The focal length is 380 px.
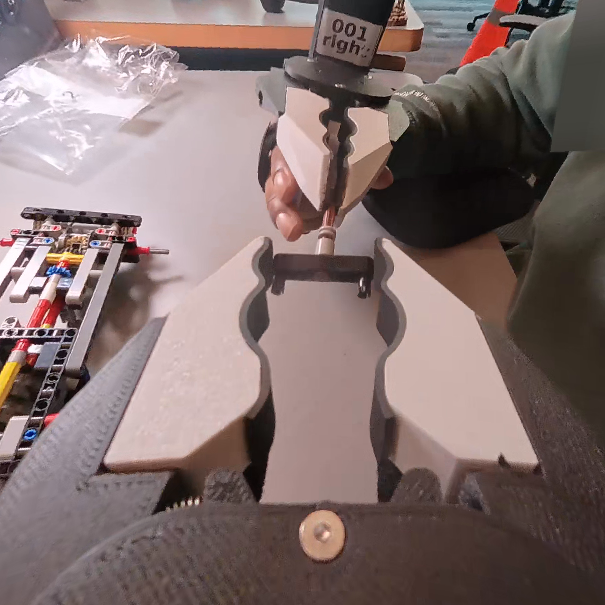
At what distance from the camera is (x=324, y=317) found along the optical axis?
30.7cm

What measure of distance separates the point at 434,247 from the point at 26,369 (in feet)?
1.066

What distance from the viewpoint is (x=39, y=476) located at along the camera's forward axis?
65 mm

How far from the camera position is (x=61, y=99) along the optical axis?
481mm

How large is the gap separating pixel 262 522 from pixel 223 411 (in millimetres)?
23

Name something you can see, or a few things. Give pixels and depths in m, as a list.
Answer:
- thin reddish-brown axle (328, 219): 0.155 m
- car chassis (22, 338): 0.241 m
- short black beam (322, 273): 0.141 m
- empty plastic bag (61, 100): 0.482 m

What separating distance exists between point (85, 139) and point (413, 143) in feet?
1.260

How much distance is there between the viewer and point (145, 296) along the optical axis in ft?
1.066

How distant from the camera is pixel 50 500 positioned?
0.062 m

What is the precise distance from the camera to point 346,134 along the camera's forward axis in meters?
0.206

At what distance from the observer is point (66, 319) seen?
0.992ft

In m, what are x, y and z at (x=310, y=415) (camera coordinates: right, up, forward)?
(0.007, -0.074, 0.259)

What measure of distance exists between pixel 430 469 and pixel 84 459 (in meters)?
0.059

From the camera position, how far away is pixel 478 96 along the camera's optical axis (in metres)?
0.348

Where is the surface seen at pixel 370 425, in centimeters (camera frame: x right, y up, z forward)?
(4.3, -7.4, 23.4)
